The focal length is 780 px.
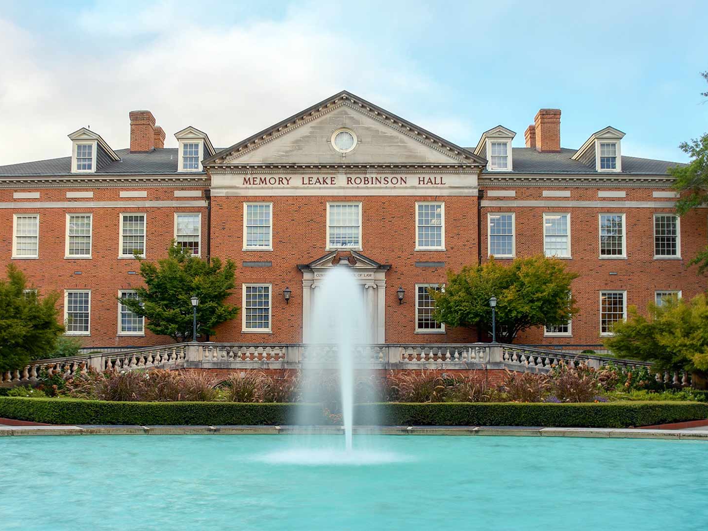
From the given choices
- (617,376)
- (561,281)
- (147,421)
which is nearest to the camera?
(147,421)

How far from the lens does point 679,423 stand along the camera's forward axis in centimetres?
1946

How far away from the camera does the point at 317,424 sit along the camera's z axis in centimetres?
1882

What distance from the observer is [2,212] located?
3611 centimetres

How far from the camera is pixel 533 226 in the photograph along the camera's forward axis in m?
35.9

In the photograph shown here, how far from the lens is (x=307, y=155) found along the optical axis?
34692 millimetres

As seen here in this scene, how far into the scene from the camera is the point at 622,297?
35.7 metres

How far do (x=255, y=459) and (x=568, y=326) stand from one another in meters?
23.1

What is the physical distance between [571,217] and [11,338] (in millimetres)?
24149

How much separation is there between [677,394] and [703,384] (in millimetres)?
1554

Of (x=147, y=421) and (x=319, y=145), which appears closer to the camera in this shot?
(x=147, y=421)

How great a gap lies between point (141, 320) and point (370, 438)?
20.3 m

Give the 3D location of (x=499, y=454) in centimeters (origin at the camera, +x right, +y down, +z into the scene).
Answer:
(296, 383, 1594)

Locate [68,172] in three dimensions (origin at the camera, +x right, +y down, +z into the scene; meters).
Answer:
(-13.29, -4.31, 36.28)

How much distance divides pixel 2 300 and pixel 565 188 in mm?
24142

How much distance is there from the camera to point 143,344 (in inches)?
1380

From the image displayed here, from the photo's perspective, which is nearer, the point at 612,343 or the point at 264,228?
the point at 612,343

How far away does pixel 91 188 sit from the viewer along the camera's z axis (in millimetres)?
36172

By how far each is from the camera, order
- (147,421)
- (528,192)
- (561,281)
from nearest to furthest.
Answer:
(147,421) < (561,281) < (528,192)

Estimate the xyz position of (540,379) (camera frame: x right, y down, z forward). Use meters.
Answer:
(5.34, 3.26, 22.53)

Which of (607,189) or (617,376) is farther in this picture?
(607,189)

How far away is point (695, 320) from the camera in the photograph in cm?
2434

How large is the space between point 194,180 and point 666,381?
856 inches
